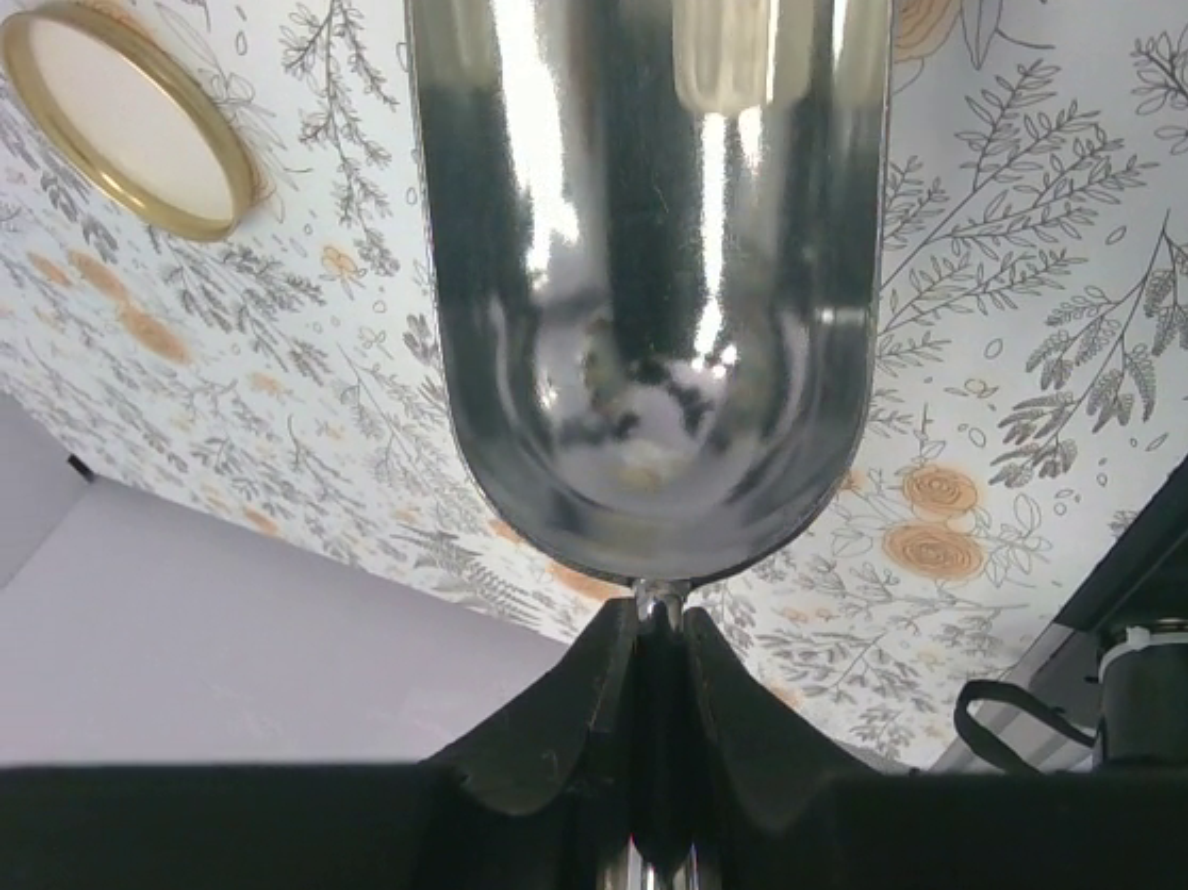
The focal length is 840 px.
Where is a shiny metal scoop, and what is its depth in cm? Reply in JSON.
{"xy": [654, 162], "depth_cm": 10.5}
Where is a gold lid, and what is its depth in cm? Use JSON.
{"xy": [124, 41], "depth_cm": 25.9}
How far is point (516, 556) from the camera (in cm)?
50.0
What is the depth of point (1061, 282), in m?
0.21
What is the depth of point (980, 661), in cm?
39.2
